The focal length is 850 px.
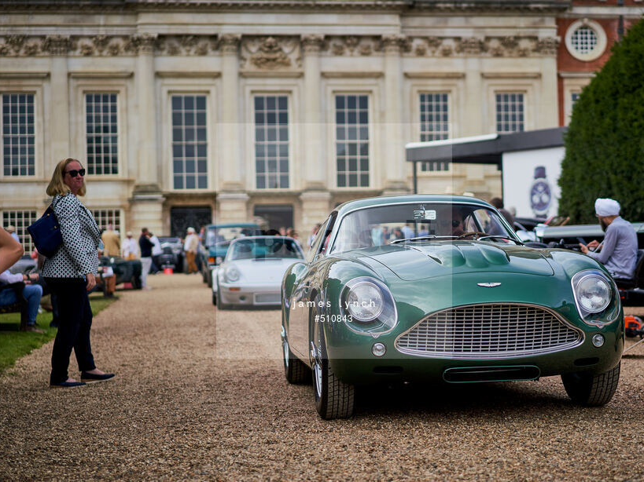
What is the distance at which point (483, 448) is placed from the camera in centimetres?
435

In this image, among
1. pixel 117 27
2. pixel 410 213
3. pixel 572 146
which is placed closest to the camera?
pixel 410 213

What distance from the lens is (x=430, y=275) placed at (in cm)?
501

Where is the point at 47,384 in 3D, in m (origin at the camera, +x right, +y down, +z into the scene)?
(-2.32, 1.21, 7.20)

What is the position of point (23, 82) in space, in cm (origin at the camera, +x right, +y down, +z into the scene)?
(-1386, -739, 3952)

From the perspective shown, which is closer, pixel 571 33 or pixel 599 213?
pixel 599 213

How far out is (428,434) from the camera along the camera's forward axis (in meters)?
4.74

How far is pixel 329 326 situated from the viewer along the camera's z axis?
5.00 m

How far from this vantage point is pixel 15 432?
17.0 ft

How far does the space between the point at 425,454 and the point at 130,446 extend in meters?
1.64

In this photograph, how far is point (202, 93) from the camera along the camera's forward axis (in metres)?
40.1

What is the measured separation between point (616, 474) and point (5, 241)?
283 centimetres

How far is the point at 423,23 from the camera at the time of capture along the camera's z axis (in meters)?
40.7

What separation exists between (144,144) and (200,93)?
11.9 ft

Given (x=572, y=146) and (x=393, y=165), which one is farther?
(x=393, y=165)

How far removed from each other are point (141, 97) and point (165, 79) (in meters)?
1.52

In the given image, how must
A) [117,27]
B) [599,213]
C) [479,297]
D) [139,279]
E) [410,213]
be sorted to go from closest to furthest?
[479,297] < [410,213] < [599,213] < [139,279] < [117,27]

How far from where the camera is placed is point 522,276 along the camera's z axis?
500 centimetres

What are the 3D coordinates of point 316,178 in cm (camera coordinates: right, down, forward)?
(-26, -295, 3995)

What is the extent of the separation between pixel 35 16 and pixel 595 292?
3875cm

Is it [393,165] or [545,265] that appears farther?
[393,165]

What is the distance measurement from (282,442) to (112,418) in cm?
143

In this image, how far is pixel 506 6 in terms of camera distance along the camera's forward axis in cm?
4060
